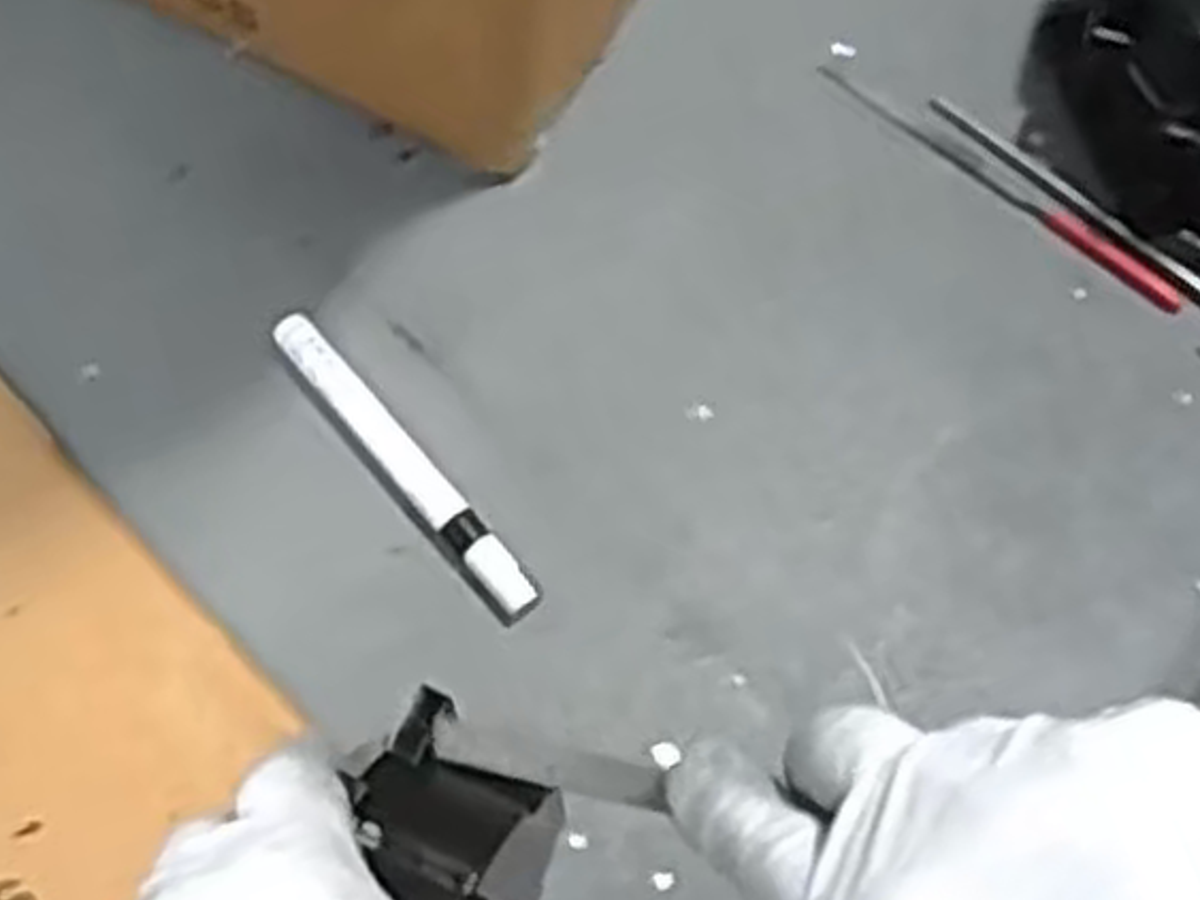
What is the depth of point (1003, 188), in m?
0.676
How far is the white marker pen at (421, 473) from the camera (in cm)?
61.1
